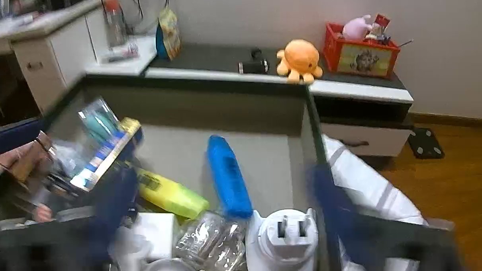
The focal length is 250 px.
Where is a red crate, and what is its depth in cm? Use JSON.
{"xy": [369, 59], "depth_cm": 91.5}
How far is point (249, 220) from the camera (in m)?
0.15
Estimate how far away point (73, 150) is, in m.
0.20
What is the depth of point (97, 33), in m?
1.05
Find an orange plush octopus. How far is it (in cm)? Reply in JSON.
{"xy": [298, 59], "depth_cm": 89.9}
